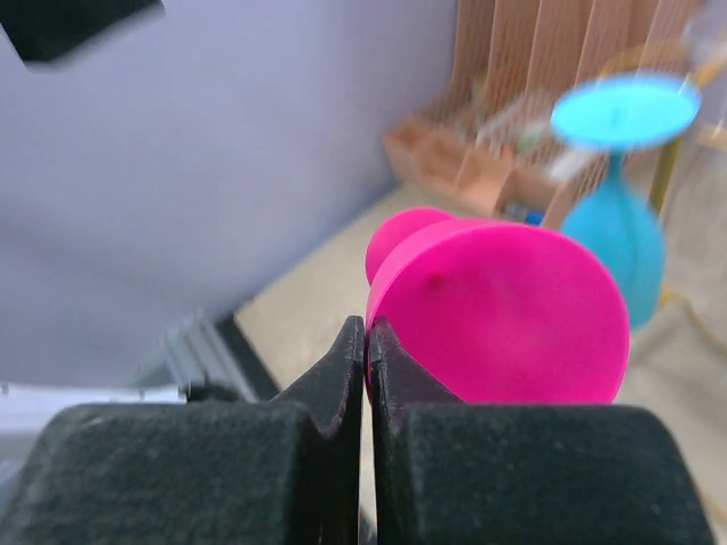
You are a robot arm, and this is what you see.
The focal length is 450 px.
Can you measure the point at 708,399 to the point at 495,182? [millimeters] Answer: Around 398 millimeters.
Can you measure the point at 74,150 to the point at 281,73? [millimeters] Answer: Around 286 millimeters.
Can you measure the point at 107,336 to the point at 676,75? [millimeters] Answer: Around 913 millimeters.
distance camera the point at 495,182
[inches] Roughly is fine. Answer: Close to 27 inches.
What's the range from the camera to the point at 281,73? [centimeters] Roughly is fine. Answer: The point at 281,73 sits about 63 centimeters away.
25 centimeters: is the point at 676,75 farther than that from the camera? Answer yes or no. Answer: yes
